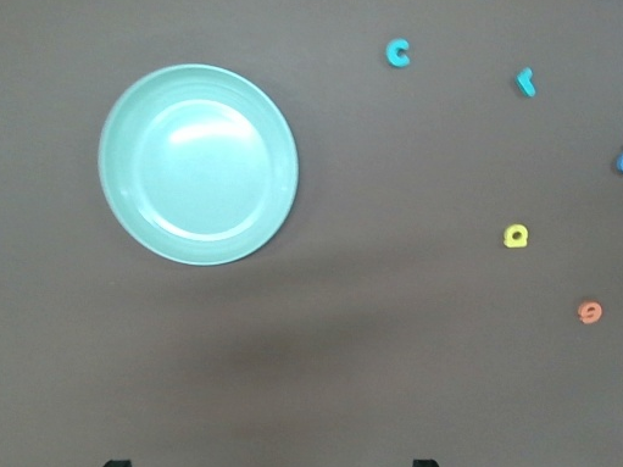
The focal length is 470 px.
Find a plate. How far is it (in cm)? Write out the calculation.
Position in the image: (198, 151)
Edges: (198, 65), (198, 263)
Apparent size = 263 − 65 = 198 px
Real size ≈ 19.5 cm
Depth = focal length × real size ÷ apparent size = 470 × 19.5 ÷ 198 = 46.3 cm
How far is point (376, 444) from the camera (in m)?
0.594
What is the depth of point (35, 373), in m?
0.544
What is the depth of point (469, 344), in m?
0.568
